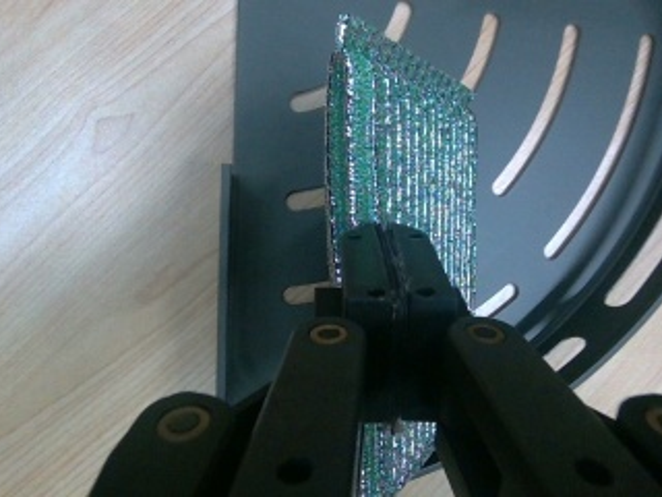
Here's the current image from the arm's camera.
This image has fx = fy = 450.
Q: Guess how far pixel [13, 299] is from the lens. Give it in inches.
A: 7.1 in.
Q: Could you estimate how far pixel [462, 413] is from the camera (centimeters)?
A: 7.2 cm.
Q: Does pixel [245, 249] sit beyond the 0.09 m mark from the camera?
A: Yes.
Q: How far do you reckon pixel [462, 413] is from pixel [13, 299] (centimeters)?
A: 18.3 cm.
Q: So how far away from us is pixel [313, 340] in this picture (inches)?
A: 2.9 in.
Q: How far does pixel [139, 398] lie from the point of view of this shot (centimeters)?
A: 18.9 cm.
